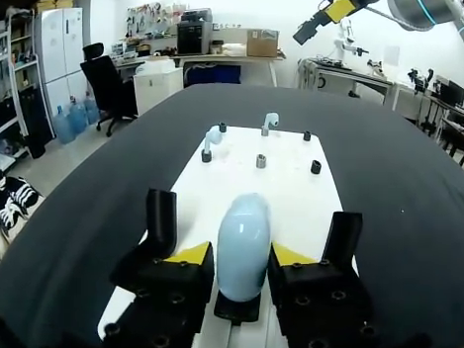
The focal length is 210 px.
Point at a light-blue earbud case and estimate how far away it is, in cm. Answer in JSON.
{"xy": [241, 247], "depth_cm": 8.4}
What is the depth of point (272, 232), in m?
0.151
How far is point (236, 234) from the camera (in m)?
0.086
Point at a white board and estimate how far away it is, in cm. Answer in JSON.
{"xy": [289, 188], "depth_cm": 19.6}
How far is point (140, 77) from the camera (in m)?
1.855
